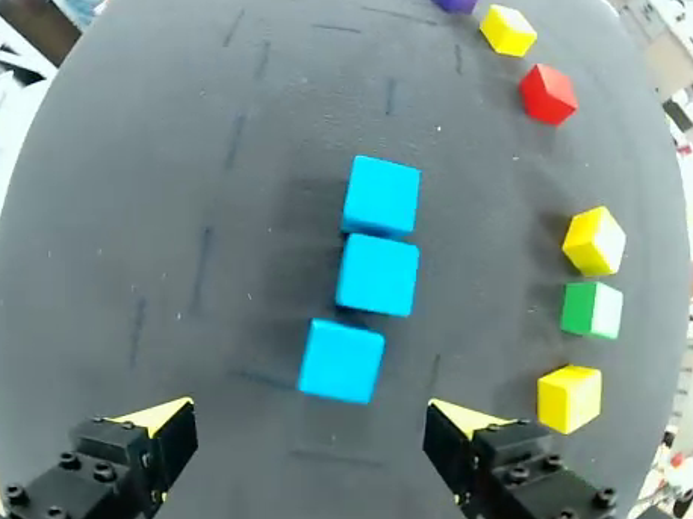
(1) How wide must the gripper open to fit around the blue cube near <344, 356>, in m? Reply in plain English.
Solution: Best guess: 0.031 m.
